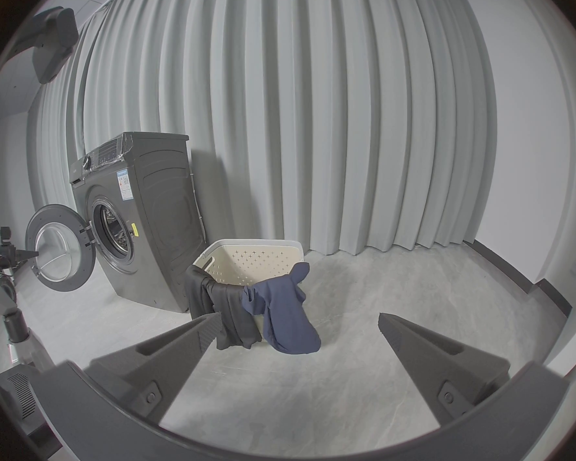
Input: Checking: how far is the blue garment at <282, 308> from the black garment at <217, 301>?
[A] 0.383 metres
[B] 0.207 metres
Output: B
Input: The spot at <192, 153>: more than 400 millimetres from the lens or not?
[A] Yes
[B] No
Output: A
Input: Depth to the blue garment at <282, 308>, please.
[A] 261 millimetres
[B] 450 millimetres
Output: B
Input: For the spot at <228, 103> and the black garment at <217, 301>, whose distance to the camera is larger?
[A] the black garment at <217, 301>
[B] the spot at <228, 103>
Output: B
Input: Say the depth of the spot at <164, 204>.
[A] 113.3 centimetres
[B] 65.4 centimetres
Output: B
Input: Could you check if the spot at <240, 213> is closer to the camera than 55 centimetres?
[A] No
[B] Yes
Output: A
